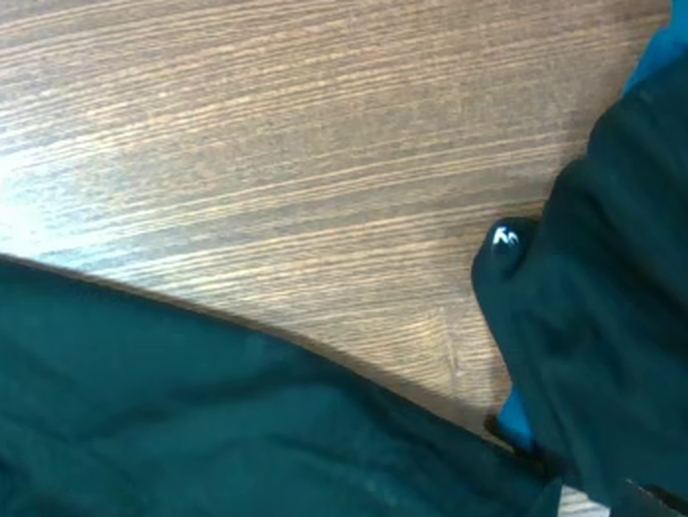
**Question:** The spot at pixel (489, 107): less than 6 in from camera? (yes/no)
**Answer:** no

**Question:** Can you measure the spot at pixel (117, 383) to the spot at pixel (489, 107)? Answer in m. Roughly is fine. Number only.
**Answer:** 0.22

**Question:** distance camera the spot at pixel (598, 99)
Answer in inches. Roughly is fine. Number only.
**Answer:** 12

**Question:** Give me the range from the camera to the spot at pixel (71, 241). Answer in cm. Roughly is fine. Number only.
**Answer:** 31

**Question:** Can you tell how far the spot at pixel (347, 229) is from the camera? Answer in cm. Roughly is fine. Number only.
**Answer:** 30

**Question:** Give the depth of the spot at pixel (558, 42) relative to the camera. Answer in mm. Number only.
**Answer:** 301

